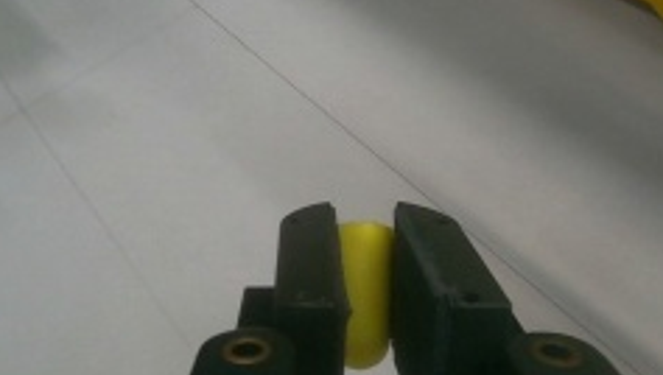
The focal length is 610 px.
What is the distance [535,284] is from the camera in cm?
18.5

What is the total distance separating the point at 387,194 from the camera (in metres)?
0.212

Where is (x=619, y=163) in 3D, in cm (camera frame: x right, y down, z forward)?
(9.6, -0.8, 20.7)

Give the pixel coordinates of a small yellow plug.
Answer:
(362, 292)

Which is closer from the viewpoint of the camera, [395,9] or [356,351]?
[356,351]

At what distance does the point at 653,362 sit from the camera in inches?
6.58

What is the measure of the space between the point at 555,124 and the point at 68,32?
0.731 feet

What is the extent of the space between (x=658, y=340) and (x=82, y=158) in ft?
0.691

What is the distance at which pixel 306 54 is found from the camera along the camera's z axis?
0.260 metres

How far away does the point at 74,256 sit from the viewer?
0.697 feet

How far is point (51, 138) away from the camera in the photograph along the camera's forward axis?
250 mm

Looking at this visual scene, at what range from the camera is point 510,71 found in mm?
239

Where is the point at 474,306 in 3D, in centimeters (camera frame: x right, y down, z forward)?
(1.7, 1.4, 7.4)

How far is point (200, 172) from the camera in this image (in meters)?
0.229

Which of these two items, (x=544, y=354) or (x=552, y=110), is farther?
(x=552, y=110)

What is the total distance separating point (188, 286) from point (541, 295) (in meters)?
0.112

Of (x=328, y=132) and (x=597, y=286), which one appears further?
(x=328, y=132)

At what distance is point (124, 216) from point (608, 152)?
0.172 m
